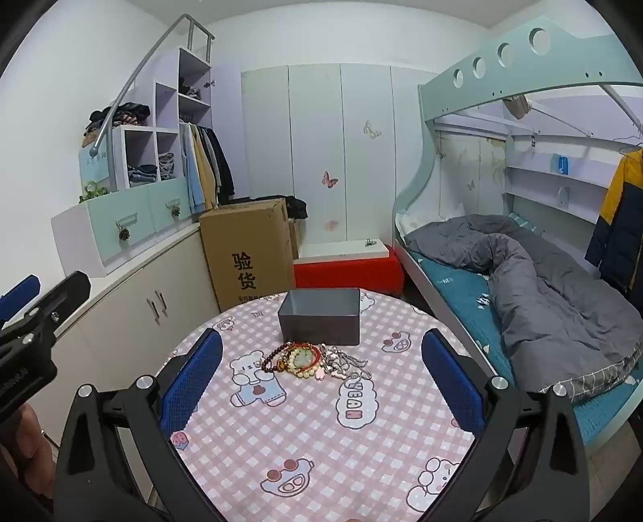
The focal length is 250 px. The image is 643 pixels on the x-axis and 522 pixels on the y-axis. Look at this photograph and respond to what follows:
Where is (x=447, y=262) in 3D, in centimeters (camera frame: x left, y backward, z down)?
(-73.0, -129.6, 0.7)

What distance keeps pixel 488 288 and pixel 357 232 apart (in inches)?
44.47

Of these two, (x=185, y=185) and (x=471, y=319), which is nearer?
(x=471, y=319)

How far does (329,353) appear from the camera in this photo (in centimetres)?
40.6

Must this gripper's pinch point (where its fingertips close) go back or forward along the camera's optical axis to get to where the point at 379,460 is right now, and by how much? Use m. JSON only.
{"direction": "forward", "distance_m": 0.088}

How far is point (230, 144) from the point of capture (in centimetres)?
160.8

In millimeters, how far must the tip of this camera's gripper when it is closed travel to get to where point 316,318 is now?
290

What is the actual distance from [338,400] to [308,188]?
5.566 ft

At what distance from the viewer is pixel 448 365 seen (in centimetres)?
8.1

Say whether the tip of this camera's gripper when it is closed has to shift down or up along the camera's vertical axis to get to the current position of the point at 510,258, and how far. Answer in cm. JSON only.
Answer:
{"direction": "up", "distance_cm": 5.1}

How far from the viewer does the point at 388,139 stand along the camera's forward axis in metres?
1.669

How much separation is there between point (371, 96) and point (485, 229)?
127.2cm

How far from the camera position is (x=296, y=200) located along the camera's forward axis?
5.401 feet

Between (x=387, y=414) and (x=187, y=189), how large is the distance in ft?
4.709

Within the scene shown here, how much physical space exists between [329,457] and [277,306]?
0.377 meters

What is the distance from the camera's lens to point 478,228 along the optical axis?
1442 millimetres

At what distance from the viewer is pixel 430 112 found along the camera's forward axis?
144.0cm

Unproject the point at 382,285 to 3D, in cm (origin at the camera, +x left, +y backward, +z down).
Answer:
(-43.9, -173.0, 17.2)

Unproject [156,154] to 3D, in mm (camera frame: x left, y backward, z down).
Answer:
(818, -958, -536)

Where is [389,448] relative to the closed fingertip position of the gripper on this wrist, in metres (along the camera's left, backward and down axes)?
(-0.082, -0.101, 0.191)

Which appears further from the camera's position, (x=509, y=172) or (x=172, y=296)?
(x=509, y=172)

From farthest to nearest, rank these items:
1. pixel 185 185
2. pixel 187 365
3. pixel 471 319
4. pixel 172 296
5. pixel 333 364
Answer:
pixel 185 185 → pixel 172 296 → pixel 471 319 → pixel 333 364 → pixel 187 365

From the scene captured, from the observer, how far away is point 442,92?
3.834 ft

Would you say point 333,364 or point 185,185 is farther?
point 185,185

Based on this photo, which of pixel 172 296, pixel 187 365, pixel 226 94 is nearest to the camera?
pixel 187 365

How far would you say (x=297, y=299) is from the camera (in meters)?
0.509

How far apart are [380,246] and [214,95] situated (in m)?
1.724
